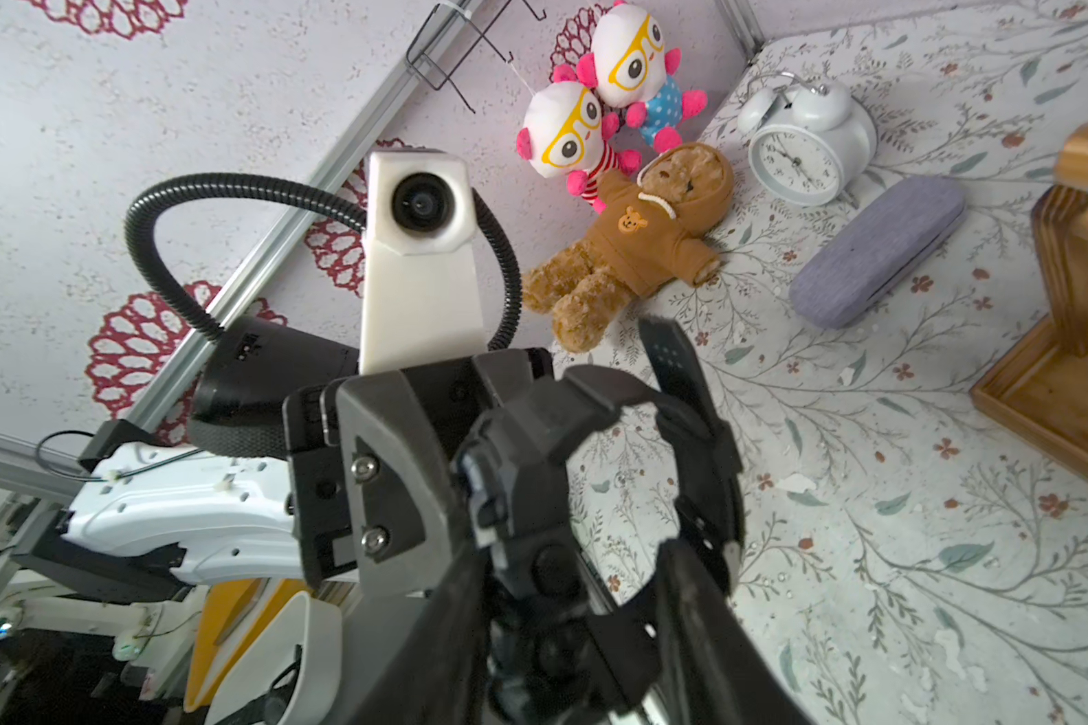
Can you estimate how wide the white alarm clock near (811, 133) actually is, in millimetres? ~130 mm
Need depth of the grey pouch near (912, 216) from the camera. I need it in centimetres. ~39.3 cm
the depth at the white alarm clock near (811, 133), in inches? ~16.7 in
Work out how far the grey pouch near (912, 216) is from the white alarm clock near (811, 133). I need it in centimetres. ~10.9 cm
